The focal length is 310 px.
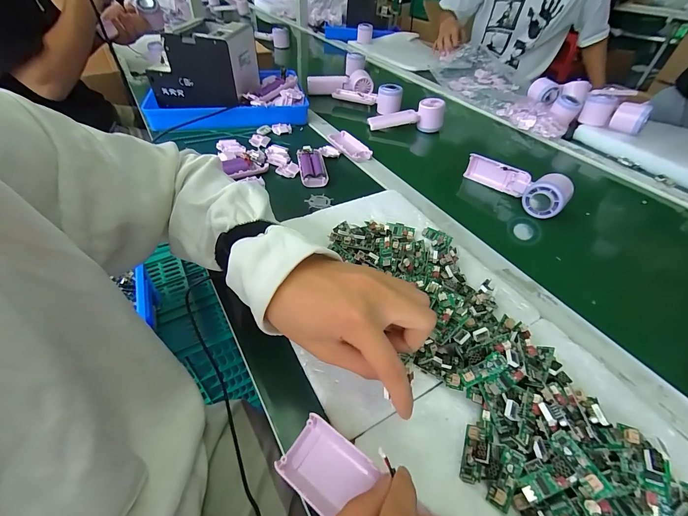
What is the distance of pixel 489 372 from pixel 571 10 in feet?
4.30

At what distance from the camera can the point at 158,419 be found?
305 millimetres

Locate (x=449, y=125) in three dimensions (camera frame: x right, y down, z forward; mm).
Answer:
(345, -435, 1033)

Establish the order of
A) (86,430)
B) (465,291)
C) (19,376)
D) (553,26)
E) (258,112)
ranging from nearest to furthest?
(19,376) → (86,430) → (465,291) → (258,112) → (553,26)

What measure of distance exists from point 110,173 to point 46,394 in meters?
0.16

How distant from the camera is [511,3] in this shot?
1046 mm

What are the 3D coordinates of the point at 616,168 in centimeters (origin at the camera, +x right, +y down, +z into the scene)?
(53.3, -17.4, 61.4)

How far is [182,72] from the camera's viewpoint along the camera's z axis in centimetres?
58.9

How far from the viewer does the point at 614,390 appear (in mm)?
286

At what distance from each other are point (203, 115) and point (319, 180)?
0.30 metres

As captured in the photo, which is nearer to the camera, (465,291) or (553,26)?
(465,291)

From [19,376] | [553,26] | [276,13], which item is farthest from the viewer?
[276,13]

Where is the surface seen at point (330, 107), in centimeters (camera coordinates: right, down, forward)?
(-3.4, -37.9, 79.1)

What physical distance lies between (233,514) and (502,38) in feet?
4.86

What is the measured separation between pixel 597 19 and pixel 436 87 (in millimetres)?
642

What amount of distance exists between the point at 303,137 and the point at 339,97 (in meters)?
0.20

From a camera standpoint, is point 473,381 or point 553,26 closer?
point 473,381

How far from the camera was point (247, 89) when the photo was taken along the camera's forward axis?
64.4cm

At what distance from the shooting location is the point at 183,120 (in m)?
0.61

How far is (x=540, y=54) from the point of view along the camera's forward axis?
44.82 inches

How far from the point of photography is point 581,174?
2.522 feet

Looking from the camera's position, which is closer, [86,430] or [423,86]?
[86,430]

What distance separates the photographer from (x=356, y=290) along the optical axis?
0.21 metres
